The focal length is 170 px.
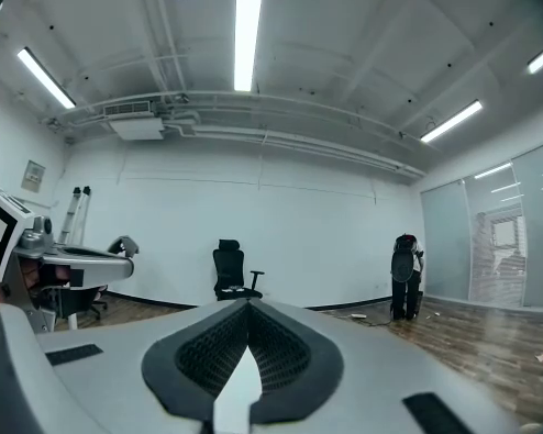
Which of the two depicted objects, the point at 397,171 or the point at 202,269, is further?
the point at 397,171

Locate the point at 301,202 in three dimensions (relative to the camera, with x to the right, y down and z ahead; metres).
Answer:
(0.511, -0.239, 2.790)

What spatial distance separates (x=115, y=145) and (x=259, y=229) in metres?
3.167

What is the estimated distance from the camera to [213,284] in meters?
2.283

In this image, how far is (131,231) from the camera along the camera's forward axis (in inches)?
82.16

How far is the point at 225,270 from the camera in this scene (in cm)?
215.3

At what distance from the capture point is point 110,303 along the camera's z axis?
1.604 metres

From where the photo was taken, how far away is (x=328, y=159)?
3072mm

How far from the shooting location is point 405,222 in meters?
3.253

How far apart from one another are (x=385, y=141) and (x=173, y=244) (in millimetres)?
4613

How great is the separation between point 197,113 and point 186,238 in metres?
1.914

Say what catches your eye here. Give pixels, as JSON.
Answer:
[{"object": "person", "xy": [406, 276]}]

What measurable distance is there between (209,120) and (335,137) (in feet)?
7.556

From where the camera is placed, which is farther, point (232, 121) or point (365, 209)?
point (365, 209)

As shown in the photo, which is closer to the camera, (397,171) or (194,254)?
(194,254)

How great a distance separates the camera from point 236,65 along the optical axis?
122.4 centimetres

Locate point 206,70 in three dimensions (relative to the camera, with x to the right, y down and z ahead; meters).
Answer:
(-0.893, -2.153, 1.831)

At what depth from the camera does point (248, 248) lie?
8.147ft
